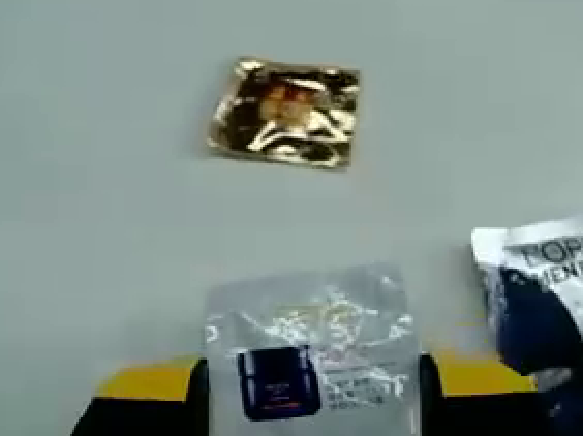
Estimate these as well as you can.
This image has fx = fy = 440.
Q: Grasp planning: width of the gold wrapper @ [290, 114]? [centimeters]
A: 6.4
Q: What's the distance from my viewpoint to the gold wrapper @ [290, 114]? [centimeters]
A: 20.2
